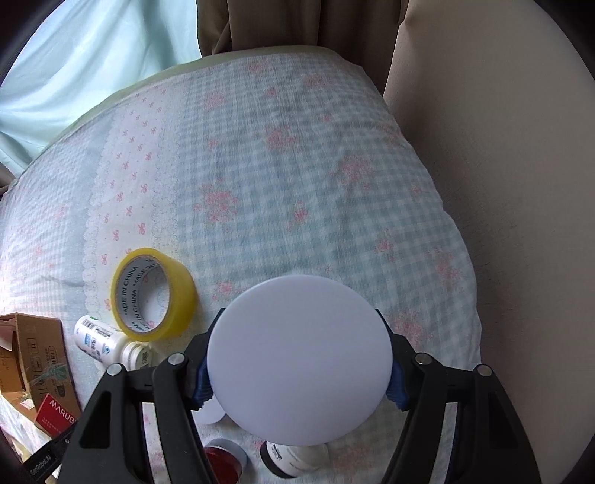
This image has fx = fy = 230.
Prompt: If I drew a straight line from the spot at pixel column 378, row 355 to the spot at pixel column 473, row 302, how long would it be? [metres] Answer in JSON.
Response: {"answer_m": 0.242}

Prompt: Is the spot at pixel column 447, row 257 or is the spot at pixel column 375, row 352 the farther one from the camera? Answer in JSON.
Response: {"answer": "spot at pixel column 447, row 257"}

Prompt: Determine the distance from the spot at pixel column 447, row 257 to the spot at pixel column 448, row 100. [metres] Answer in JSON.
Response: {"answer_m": 0.344}

